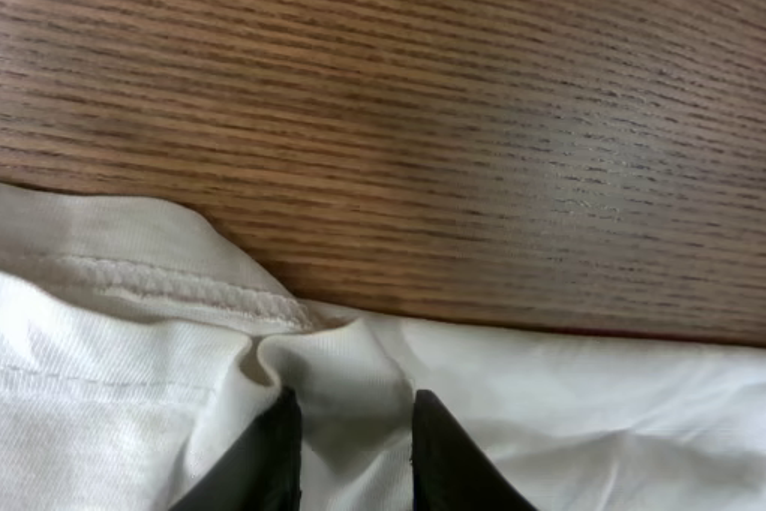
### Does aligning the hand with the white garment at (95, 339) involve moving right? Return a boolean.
false

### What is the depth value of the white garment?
around 0.089 m

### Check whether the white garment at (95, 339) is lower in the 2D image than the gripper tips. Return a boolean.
false

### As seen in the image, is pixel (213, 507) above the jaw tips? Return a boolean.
false

